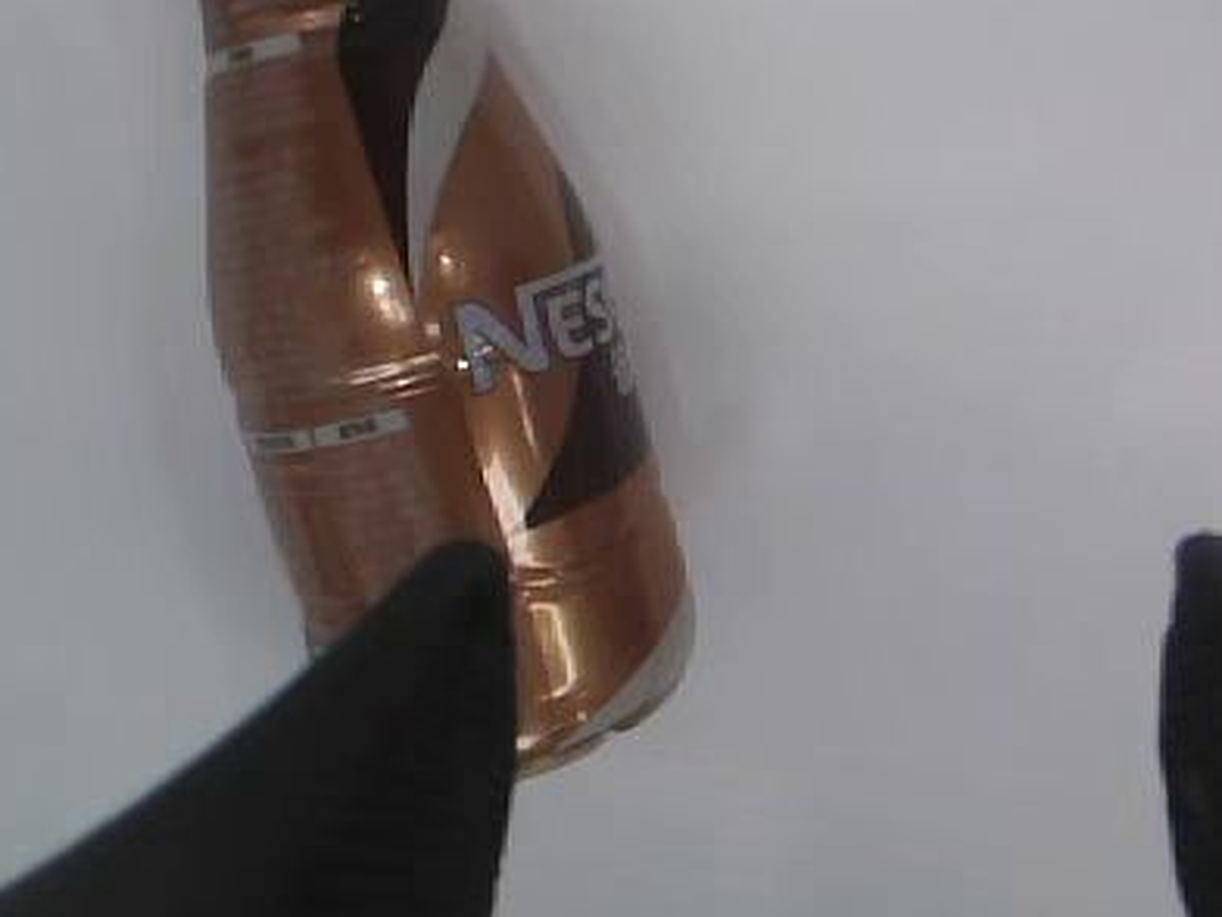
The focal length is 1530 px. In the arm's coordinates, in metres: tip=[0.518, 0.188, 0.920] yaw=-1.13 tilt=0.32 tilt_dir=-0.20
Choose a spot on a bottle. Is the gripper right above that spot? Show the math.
Bottle: pixel (422, 344)
Spot straight below the gripper: (662, 325)
Gap right in the picture ≈ -0.038 m
Gap up in the picture ≈ 0.008 m
Picture right, in the arm's axes = (cos(yaw), sin(yaw)) = (cos(-1.13), sin(-1.13)) = (0.427, -0.904)
Picture up, in the arm's axes = (-sin(yaw), cos(yaw)) = (0.904, 0.427)
Move = gap right * picture right + gap up * picture up = -0.038 * (0.427, -0.904) + 0.008 * (0.904, 0.427) = (-0.009, 0.038) m
New position = tip + move = (0.518, 0.188) + (-0.009, 0.038) = (0.509, 0.226) m
Length of the move = sqrt((-0.009)^2 + 0.038^2) = 0.039 m
Lined up (within 0.02 m)? 0.039 >= 0.02, so no
